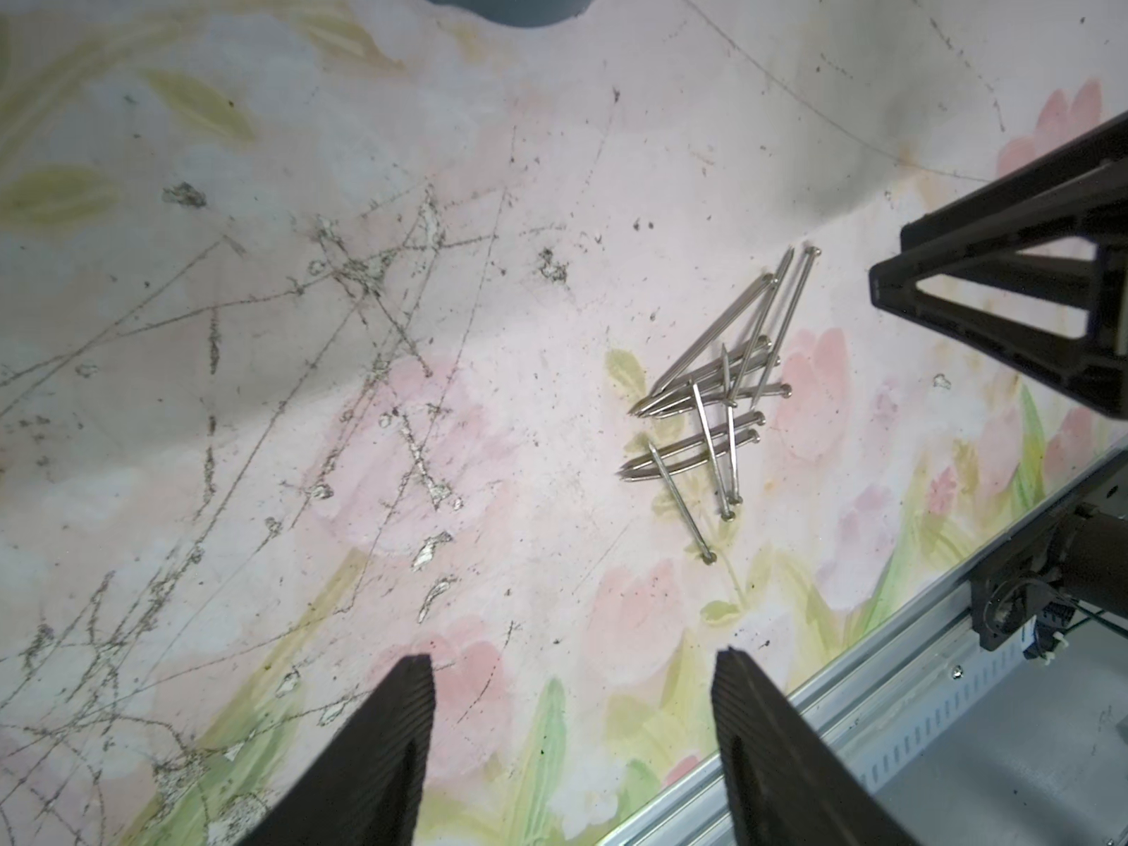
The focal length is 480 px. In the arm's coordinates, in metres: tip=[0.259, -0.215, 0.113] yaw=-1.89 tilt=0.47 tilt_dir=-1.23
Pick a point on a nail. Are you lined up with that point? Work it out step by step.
Nail: at (706, 553)
Where the gripper would land: (478, 504)
Offset right in the image ≈ 0.110 m
Offset up in the image ≈ -0.039 m
Image right, in the arm's axes = (cos(yaw), sin(yaw)) = (cos(-1.89), sin(-1.89)) = (-0.314, -0.949)
Image up, in the arm's axes = (-sin(yaw), cos(yaw)) = (0.949, -0.314)
Move = offset right × image right + offset up × image up = 0.110 × (-0.314, -0.949) + (-0.039) × (0.949, -0.314) = (-0.072, -0.092) m
Target = tip + move = (0.259, -0.215) + (-0.072, -0.092) = (0.187, -0.307) m
Length of the move = √((-0.072)² + (-0.092)²) = 0.117 m
Lined up (within 0.02 m)? 0.117 ≥ 0.02, so no
